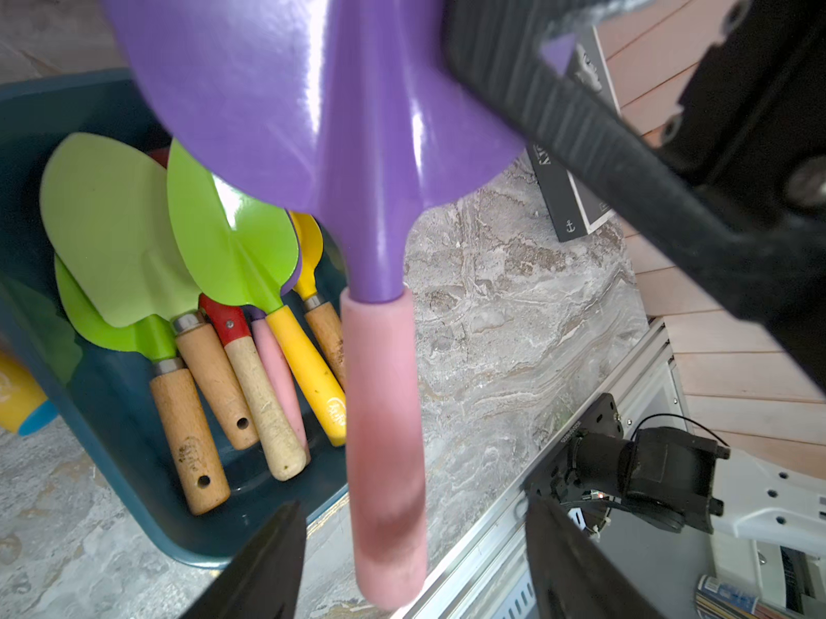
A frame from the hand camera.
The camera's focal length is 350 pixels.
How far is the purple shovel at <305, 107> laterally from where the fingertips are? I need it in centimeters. Left by 1.9 cm
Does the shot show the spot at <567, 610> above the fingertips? No
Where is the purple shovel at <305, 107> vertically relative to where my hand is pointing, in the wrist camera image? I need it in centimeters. Up by 9.1 cm
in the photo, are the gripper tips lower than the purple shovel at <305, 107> Yes
